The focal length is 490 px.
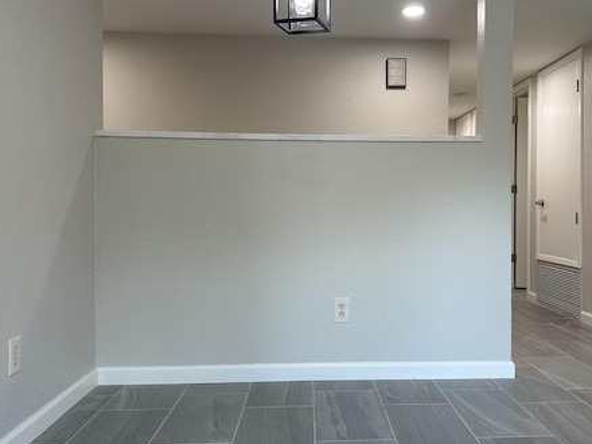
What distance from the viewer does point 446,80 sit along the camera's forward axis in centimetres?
363

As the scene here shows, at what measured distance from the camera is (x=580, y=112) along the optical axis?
11.4 ft

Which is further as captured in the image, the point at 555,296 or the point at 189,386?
the point at 555,296

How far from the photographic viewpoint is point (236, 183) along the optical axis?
2389 mm

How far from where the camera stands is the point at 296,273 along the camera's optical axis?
2.39 meters

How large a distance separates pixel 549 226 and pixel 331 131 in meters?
2.06

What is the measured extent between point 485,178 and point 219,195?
4.29 ft

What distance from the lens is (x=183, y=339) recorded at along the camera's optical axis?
94.9 inches

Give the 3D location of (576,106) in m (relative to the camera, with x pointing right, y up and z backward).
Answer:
(2.16, 0.89, -3.53)

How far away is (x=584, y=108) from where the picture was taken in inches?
135

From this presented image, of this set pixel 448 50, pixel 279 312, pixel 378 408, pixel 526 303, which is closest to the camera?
pixel 378 408

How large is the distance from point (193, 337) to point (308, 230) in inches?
29.7

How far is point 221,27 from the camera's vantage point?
3494 mm

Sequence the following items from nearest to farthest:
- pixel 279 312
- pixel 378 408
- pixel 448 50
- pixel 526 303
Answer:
1. pixel 378 408
2. pixel 279 312
3. pixel 448 50
4. pixel 526 303

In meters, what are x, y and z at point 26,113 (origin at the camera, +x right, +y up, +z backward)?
(-0.95, 0.39, -1.83)

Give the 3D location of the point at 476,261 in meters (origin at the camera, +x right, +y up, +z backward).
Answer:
(0.91, -0.20, -2.35)

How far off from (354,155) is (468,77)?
8.89 ft

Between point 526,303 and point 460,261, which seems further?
point 526,303

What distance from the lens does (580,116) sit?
137 inches

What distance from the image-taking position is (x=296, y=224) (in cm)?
239

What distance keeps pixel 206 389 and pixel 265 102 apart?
7.19ft

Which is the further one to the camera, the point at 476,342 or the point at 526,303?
the point at 526,303

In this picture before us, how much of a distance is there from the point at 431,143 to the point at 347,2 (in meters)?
1.18
